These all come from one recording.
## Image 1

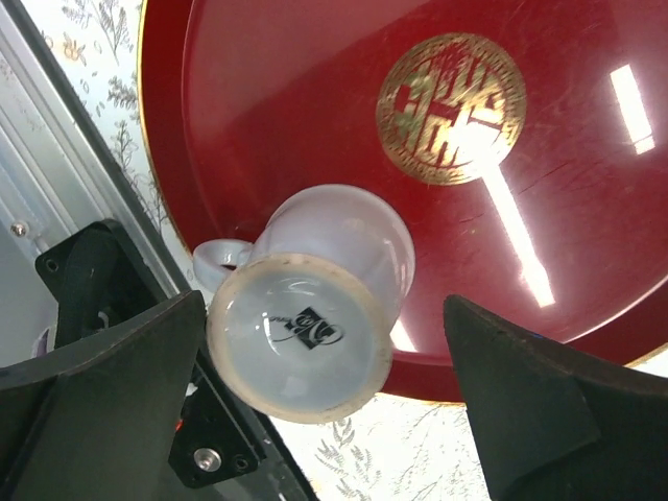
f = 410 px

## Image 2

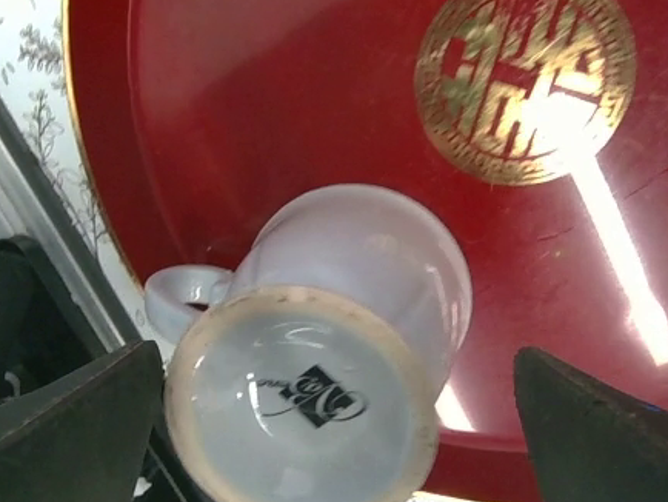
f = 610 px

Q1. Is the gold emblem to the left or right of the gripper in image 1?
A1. right

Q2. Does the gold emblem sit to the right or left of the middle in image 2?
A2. right

